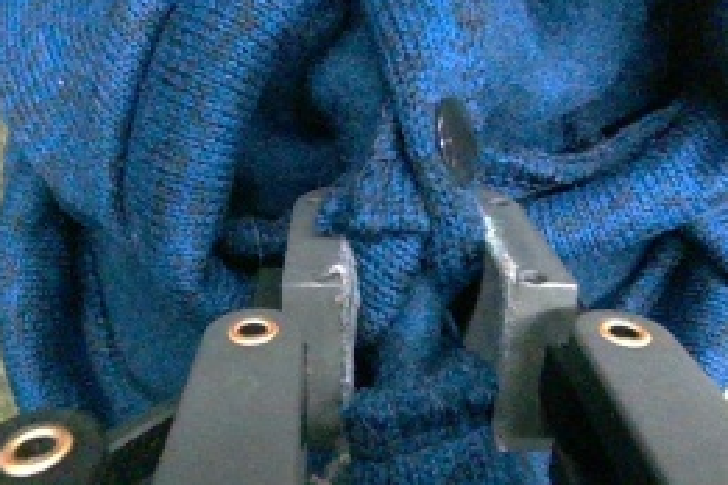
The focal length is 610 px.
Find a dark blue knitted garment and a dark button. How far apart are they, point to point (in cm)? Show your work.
Dark blue knitted garment: pixel (235, 37), depth ≈ 8.5 cm
Dark button: pixel (453, 121), depth ≈ 8.8 cm
Offset in the image plane ≈ 3.3 cm
Depth offset = 8.8 - 8.5 = 0.3 cm
Total distance = √(offset in the image plane² + depth offset²) = √(3.3² + 0.3²) = 3.3 cm
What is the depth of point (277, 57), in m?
0.092
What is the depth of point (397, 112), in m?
0.088
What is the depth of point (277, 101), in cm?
10.0
